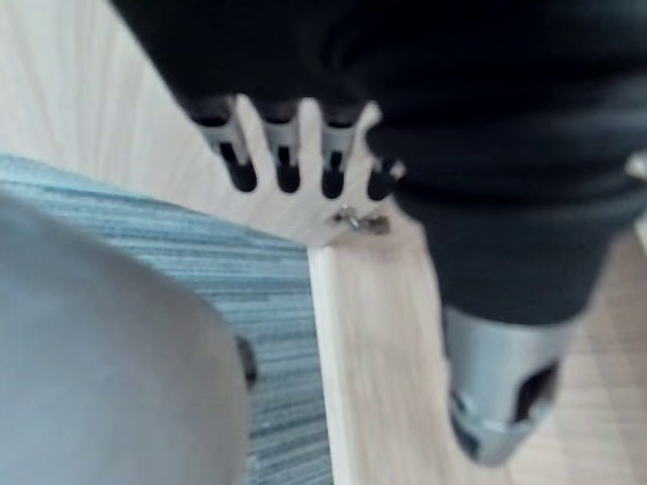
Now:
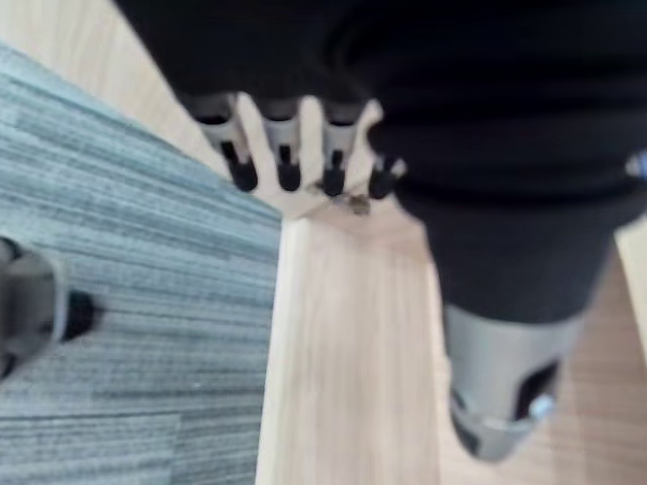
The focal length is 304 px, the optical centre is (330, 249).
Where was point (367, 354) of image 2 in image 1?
[415, 361]
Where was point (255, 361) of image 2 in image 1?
[312, 389]
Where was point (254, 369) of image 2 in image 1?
[313, 397]
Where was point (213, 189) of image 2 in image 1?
[239, 238]
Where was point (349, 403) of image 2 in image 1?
[408, 413]
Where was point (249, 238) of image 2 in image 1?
[281, 276]
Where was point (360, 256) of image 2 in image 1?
[388, 268]
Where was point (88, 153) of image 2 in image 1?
[125, 236]
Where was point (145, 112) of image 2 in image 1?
[169, 191]
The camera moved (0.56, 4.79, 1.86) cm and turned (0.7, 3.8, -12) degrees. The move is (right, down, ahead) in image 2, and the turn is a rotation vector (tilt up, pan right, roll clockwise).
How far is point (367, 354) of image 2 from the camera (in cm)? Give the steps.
Match in image 1: (415, 361)
Lens distortion: small
Corrected for the turn = (415, 361) rotated by (-0.7, -3.8, 12) degrees = (369, 377)
Disparity in y = 377 - 354 = 23 px
Pixels from centre = 377 - 249 = 128 px
Depth = (focal length * move down - pixels from centre * move ahead) / disparity = (304 * 4.79 - 128 * 1.86) / 23 = (1456.16 - 238.08) / 23 = 1218.08 / 23 = 53.0 cm
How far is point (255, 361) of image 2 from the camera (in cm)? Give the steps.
Match in image 1: (312, 389)
Lens distortion: small
Corrected for the turn = (312, 389) rotated by (-0.7, -3.8, 12) degrees = (262, 386)
Disparity in y = 386 - 361 = 25 px
Pixels from centre = 386 - 249 = 137 px
Depth = (focal length * move down - pixels from centre * move ahead) / disparity = (304 * 4.79 - 137 * 1.86) / 25 = (1456.16 - 254.82) / 25 = 1201.34 / 25 = 48.1 cm
